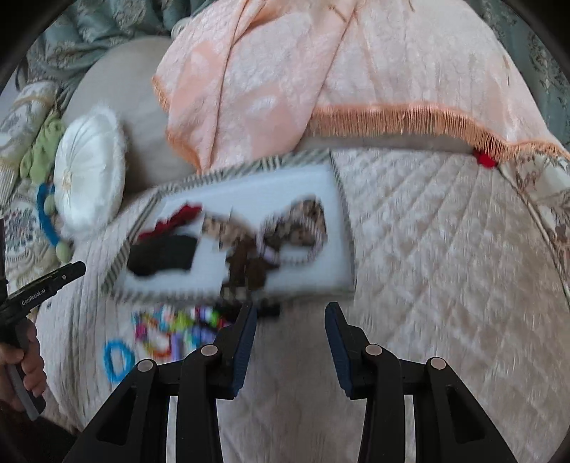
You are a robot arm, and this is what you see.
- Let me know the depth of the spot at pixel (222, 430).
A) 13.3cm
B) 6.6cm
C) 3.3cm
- A) 13.3cm
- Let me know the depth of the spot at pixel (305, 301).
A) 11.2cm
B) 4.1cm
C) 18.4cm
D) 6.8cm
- C) 18.4cm
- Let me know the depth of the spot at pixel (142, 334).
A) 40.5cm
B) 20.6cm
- B) 20.6cm
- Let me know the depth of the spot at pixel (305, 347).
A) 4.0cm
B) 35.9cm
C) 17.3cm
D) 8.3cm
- C) 17.3cm
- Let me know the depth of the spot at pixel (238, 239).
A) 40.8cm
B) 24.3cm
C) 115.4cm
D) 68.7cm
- B) 24.3cm
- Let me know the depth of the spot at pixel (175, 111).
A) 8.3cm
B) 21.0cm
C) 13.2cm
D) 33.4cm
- D) 33.4cm
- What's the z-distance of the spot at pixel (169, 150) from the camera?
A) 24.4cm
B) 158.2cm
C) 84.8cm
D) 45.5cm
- D) 45.5cm
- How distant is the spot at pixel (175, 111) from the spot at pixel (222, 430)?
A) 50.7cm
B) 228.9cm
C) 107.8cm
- A) 50.7cm
